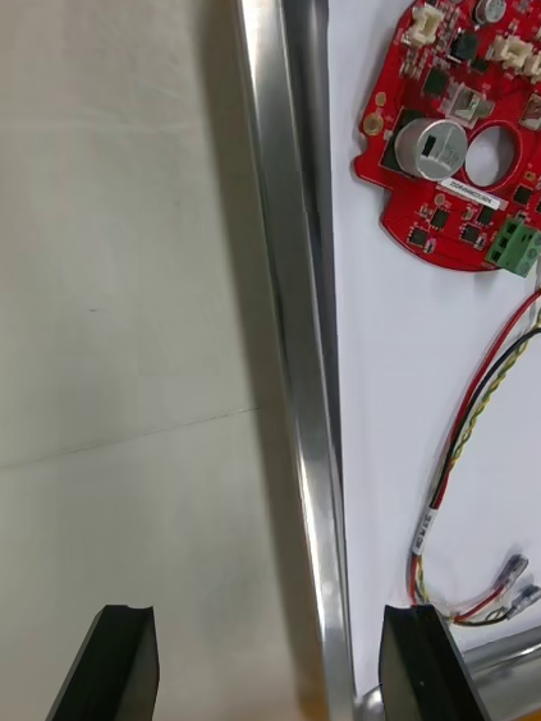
Distance of the surface at (443, 330) from the lens? (Unit: centimetres) Round it. Write numbers in words.
Answer:
nineteen centimetres
Need to know the nearer one: the surface at (252, 515) or the round red circuit board located at (473, 133).
Answer:
the round red circuit board located at (473, 133)
How far into the scene is the surface at (85, 299), counting from the camera? (Unit: centimetres) Round it. Write numbers in words.
Answer:
fifteen centimetres
